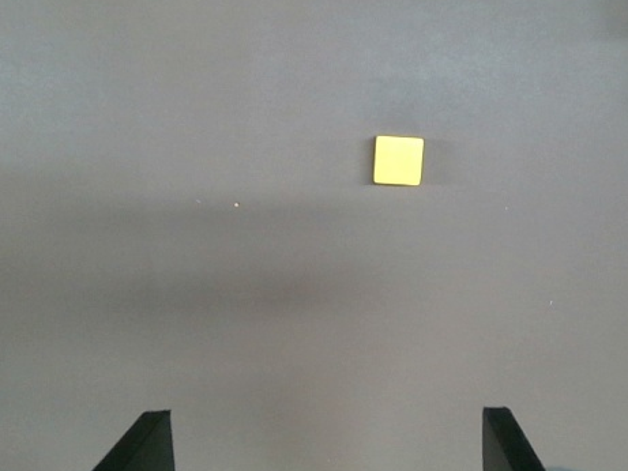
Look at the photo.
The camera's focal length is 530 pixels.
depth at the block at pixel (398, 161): 21.7 inches
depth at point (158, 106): 24.0 inches
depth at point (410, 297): 24.6 inches
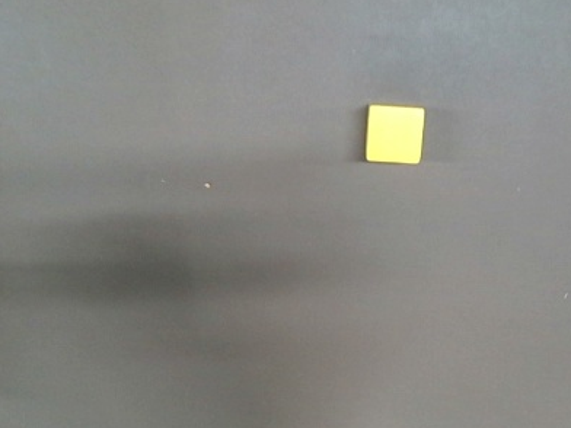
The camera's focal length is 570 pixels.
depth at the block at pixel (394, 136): 19.9 inches
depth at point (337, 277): 23.2 inches
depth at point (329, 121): 21.7 inches
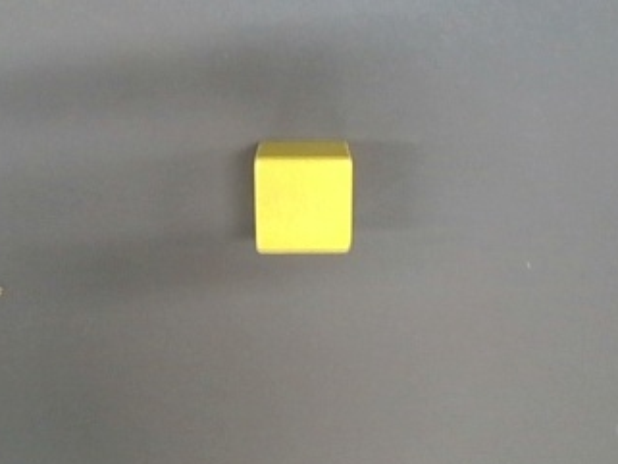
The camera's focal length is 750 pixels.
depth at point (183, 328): 17.7 inches
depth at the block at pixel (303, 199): 14.8 inches
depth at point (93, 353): 17.9 inches
